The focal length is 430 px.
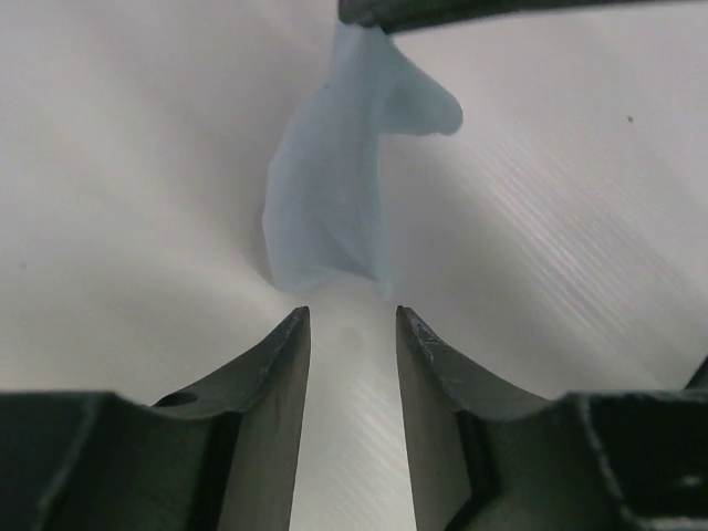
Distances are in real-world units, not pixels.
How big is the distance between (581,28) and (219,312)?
9.73 inches

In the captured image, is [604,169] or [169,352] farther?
[604,169]

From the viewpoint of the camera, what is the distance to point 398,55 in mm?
94

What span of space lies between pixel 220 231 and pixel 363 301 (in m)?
0.074

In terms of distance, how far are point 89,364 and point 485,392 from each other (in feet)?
0.575

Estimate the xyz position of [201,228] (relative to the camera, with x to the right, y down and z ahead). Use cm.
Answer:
(-7.2, -1.9, 19.9)

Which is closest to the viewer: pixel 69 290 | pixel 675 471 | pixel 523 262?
pixel 675 471

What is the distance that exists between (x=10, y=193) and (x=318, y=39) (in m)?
0.162

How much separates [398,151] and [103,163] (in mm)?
140

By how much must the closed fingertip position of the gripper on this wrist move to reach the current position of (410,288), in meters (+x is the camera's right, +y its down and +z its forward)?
(0.027, -0.009, 0.057)

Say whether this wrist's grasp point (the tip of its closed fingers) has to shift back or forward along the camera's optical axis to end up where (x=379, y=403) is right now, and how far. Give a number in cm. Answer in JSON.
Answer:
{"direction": "forward", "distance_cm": 4.7}

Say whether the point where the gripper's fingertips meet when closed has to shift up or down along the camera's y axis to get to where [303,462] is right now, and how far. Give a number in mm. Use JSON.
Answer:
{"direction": "down", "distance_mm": 67}

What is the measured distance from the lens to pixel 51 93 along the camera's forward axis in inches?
7.89

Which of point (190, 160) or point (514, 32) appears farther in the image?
point (514, 32)

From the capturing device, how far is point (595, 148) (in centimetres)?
22.9

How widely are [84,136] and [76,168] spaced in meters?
0.016

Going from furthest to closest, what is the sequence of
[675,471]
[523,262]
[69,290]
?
[523,262] → [69,290] → [675,471]

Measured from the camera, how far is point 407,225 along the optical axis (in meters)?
0.211

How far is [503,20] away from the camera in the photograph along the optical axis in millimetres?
235

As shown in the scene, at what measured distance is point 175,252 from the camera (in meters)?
0.196

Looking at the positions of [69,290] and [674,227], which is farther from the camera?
[674,227]

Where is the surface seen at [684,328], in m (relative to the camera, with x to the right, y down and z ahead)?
(0.168, 0.030, 0.220)

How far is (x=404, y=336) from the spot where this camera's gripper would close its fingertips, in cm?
2.6

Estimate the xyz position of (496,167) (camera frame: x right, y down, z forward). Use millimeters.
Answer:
(71, -52, 221)

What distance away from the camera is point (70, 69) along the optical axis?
203mm

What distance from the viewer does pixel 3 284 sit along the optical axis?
0.185 meters

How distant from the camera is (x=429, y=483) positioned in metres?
0.086
